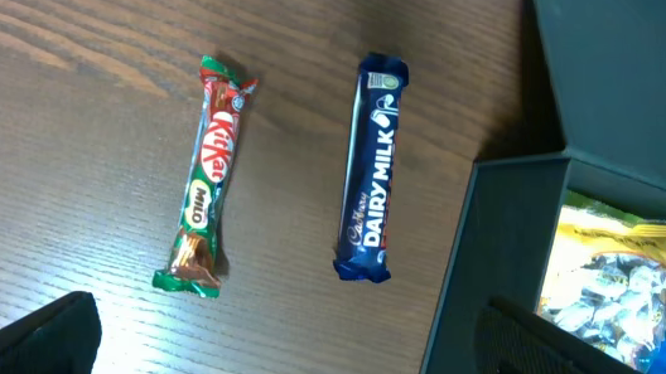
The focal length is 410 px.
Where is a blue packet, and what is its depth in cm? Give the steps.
Pixel: (360, 263)
Edges: (361, 278), (381, 54)
Size in pixels = √((381 - 361)² + (278 - 54)²) = 225 px
True size ≈ 14.2 cm
Distance from the camera = focal length × true size / size in pixels = 410 × 14.2 / 225 = 25.9 cm
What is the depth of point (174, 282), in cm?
23.5
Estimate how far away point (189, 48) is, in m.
0.265
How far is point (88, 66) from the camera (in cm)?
25.6
